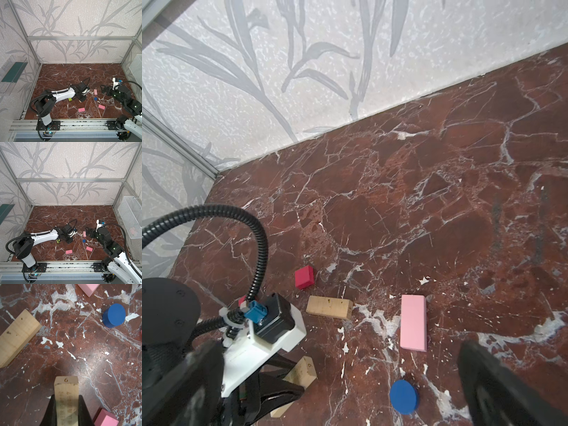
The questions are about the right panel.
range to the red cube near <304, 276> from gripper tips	0.339 metres
